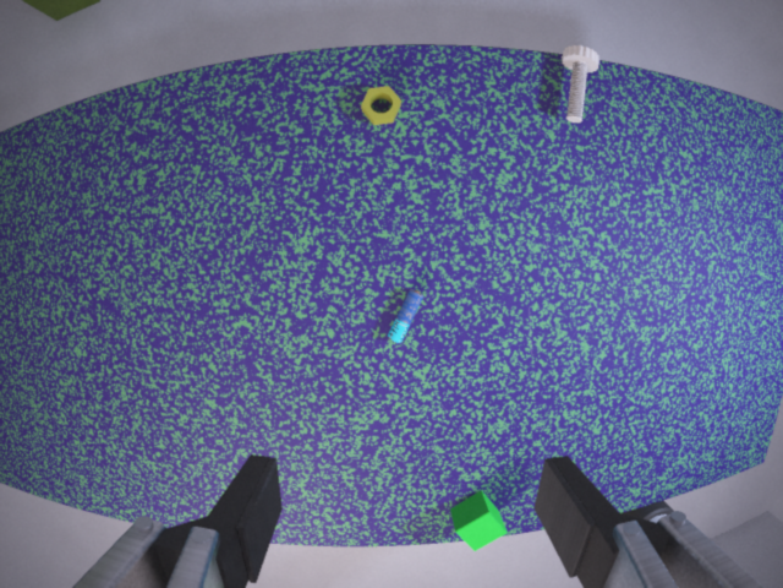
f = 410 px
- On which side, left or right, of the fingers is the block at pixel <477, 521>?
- right
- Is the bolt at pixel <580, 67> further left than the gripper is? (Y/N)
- N
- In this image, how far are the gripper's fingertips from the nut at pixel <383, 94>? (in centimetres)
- 34.0 cm
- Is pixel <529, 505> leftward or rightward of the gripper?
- right
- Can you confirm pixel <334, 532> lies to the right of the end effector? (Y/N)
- N
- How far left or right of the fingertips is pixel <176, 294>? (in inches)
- 8.9 in left
